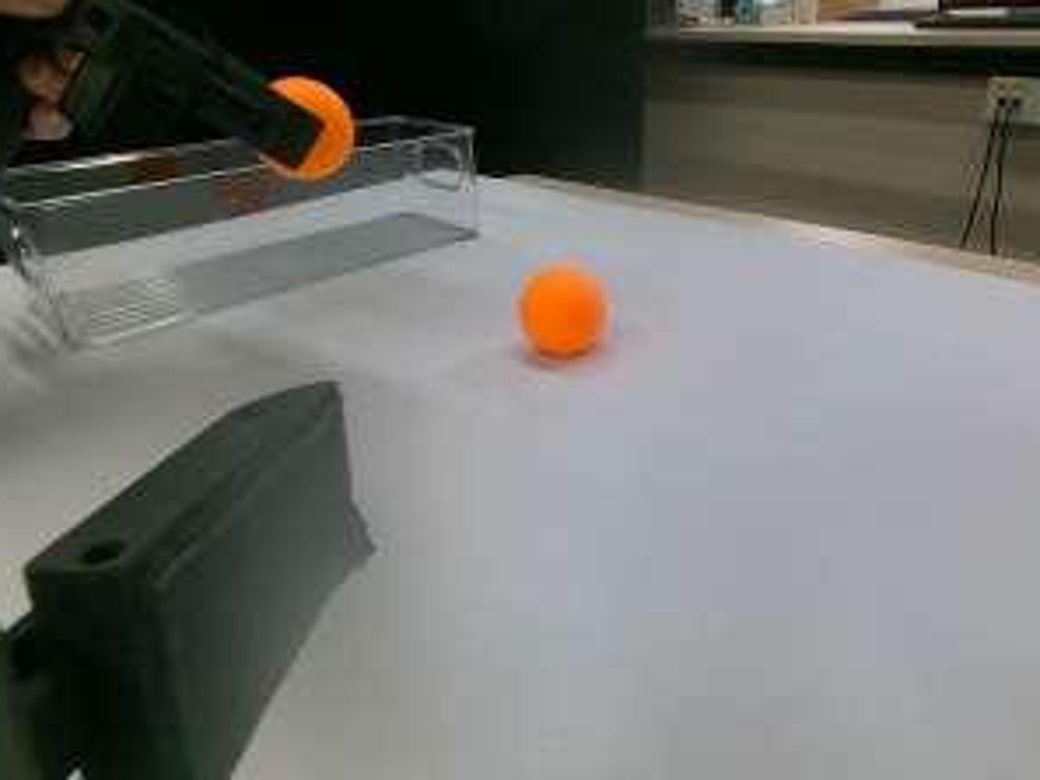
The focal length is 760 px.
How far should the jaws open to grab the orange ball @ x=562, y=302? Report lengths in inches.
1.5 inches
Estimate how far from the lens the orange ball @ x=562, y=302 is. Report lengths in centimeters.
33.2 centimeters
